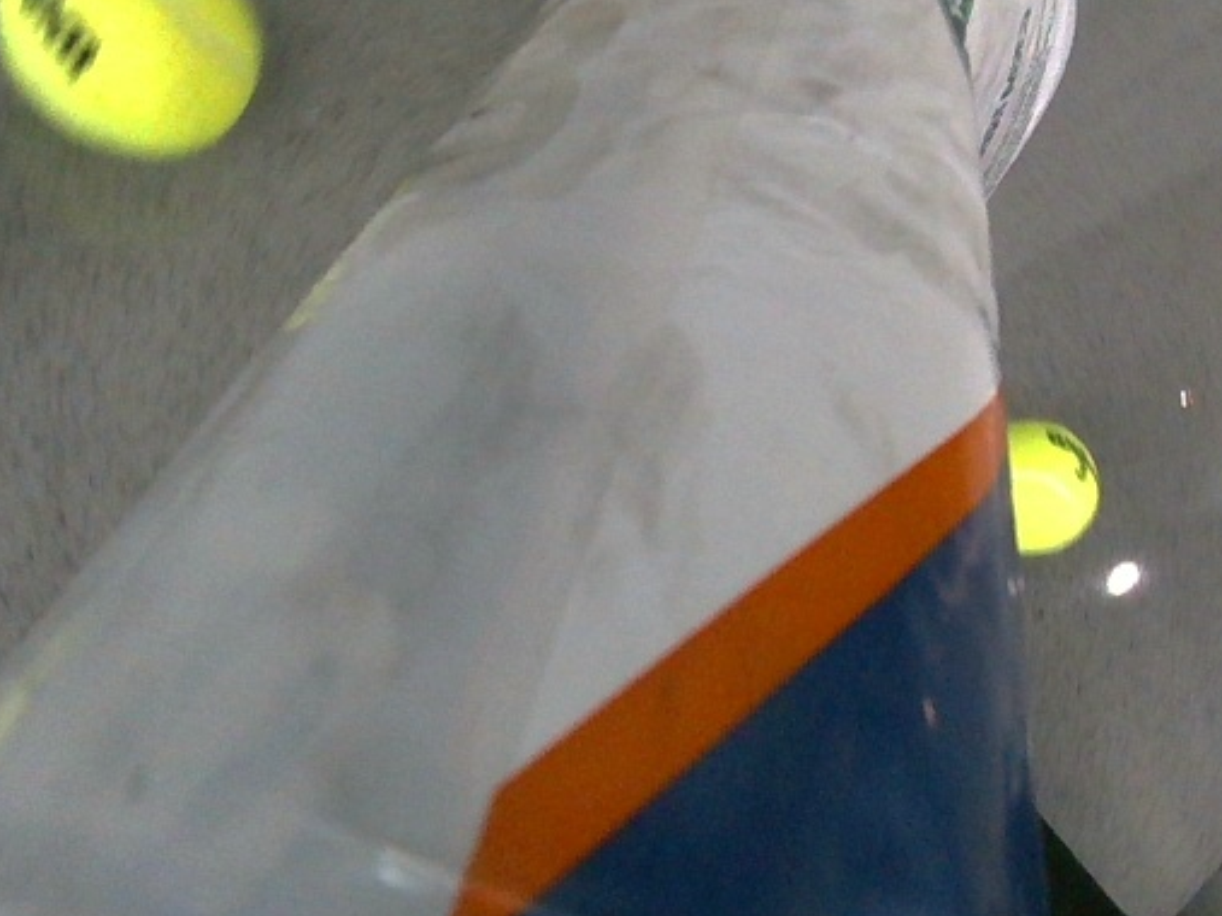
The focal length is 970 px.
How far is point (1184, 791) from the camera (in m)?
0.54
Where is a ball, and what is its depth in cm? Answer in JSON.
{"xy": [1054, 480], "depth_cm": 45.4}
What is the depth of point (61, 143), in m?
0.31
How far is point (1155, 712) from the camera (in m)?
0.54
